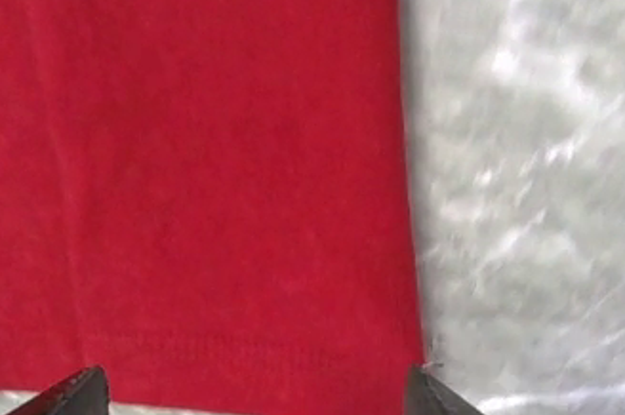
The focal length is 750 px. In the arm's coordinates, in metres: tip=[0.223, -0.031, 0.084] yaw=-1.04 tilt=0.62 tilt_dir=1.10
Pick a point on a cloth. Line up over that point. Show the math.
Cloth: pixel (54, 107)
Going straight down, the gripper lands at: (352, 275)
Error right in the image ≈ -0.096 m
Error up in the image ≈ 0.042 m
Image right, in the arm's axes = (cos(yaw), sin(yaw)) = (cos(-1.04), sin(-1.04)) = (0.506, -0.862)
Image up, in the arm's axes = (-sin(yaw), cos(yaw)) = (0.862, 0.506)
Move = error right × image right + error up × image up = -0.096 × (0.506, -0.862) + 0.042 × (0.862, 0.506) = (-0.012, 0.104) m
Goal = tip + move = (0.223, -0.031) + (-0.012, 0.104) = (0.211, 0.073) m
Length of the move = √((-0.012)² + 0.104²) = 0.105 m
Already lined up (within 0.02 m)? 0.105 ≥ 0.02, so no
